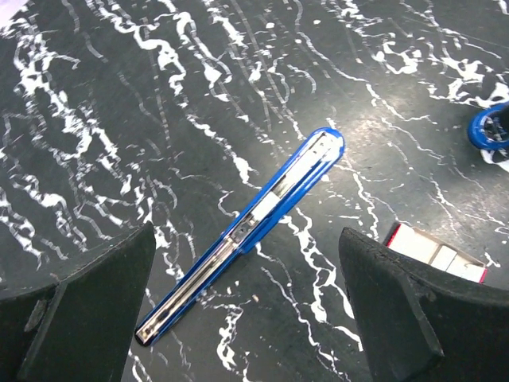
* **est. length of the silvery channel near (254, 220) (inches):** 11.3
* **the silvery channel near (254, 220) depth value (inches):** 11.6
